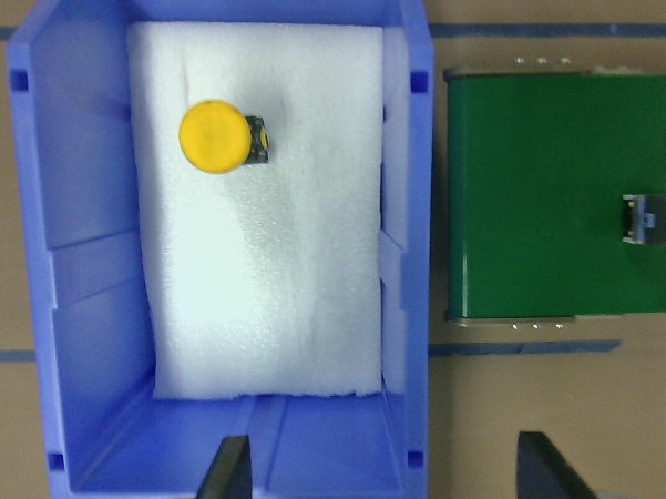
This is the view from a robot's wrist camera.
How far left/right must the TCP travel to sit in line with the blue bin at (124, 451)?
Just about 0.145 m left.
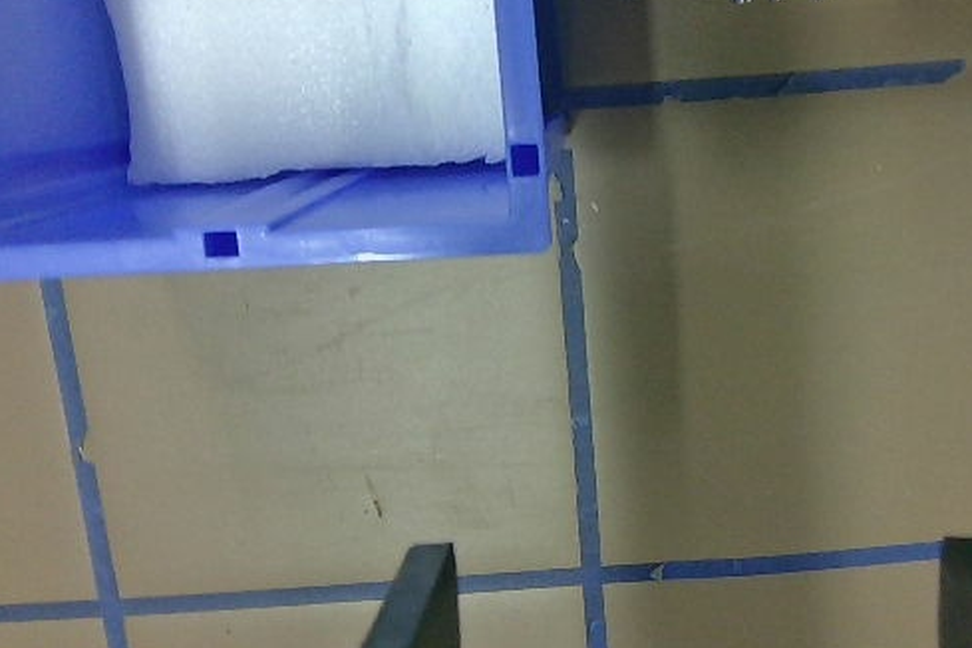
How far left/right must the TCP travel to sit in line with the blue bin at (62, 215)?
Just about 0.216 m left.
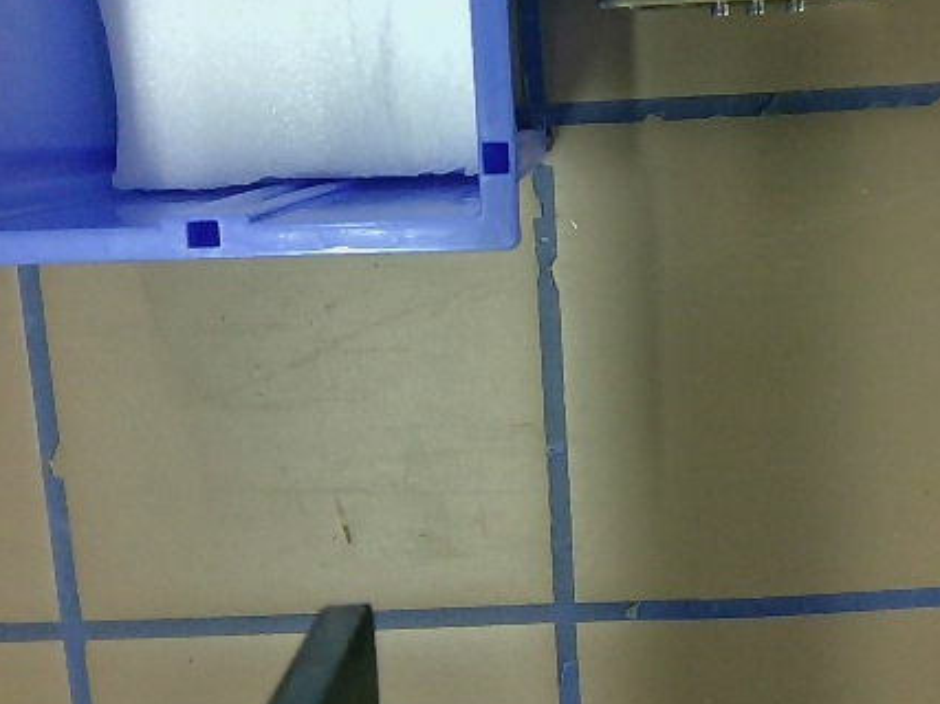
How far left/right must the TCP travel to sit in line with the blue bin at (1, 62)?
Just about 0.230 m left.
